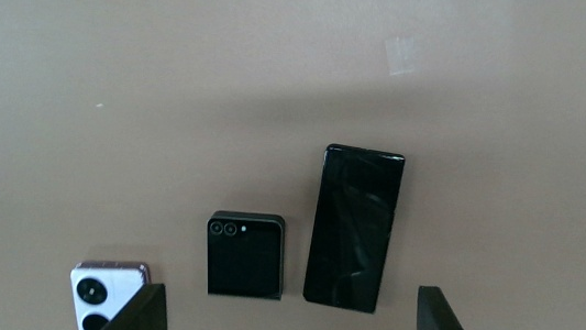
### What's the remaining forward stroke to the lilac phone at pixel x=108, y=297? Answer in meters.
About 0.248 m, forward only.

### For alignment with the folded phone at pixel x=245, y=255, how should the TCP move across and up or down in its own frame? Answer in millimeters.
It's 60 mm to the left and 73 mm down.

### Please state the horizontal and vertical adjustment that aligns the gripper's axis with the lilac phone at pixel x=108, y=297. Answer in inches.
The alignment correction needed for the lilac phone at pixel x=108, y=297 in gripper coordinates is 7.9 in to the left and 4.8 in down.

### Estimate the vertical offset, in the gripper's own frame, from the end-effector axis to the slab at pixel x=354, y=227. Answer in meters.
The TCP, moving up or down in the tool frame to center on the slab at pixel x=354, y=227, needs to go 0.042 m down.

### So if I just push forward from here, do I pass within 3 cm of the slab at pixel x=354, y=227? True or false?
False

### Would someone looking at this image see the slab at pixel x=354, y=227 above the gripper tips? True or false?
True.

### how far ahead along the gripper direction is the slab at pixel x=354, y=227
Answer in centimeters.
22.4 cm ahead.

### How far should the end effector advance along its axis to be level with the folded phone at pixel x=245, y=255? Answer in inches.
Approximately 9.1 in.

